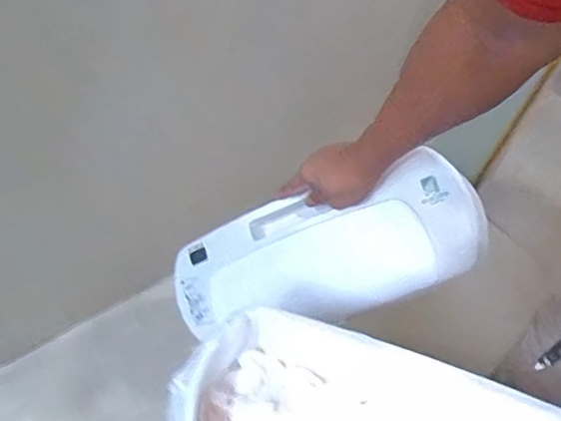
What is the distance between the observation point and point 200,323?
2.555 ft

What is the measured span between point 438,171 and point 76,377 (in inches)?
25.67

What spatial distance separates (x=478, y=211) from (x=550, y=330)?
0.495ft

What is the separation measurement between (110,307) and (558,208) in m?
1.087

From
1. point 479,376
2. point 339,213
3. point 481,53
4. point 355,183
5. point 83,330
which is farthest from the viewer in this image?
point 83,330

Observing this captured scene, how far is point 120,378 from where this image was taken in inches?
36.35

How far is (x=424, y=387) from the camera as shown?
569 mm

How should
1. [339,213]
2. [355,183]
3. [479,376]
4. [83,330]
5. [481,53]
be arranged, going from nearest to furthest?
1. [481,53]
2. [479,376]
3. [355,183]
4. [339,213]
5. [83,330]

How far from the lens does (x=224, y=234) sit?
0.770 metres

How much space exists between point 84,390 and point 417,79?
71.3 centimetres

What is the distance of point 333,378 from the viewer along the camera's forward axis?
1.847 ft

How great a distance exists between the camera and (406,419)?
1.827ft

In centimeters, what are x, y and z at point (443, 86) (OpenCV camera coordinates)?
(14.5, -11.1, 50.1)

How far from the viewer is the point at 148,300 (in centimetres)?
98.1

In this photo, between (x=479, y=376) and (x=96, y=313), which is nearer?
(x=479, y=376)

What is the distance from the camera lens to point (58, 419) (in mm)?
862

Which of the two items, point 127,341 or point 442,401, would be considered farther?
point 127,341

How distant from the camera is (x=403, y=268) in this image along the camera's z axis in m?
0.685

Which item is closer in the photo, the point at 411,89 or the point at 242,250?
the point at 411,89

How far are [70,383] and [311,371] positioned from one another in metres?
0.511

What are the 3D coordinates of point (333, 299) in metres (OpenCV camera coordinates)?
(0.067, 0.113, 0.709)

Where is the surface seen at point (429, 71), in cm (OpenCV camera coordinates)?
(13.3, -12.4, 50.0)

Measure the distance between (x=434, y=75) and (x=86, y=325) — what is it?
0.708 metres
